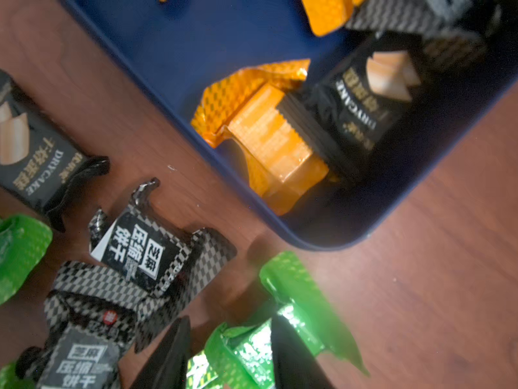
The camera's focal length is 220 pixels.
[request] Does a rightward nudge carry the black packet at x=17, y=146 toward the centre or away from the centre of the image?
[reply] toward the centre
[request] Could the gripper sweep through the whole left half of the photo and hit the part of the storage box at x=177, y=43?
[reply] yes
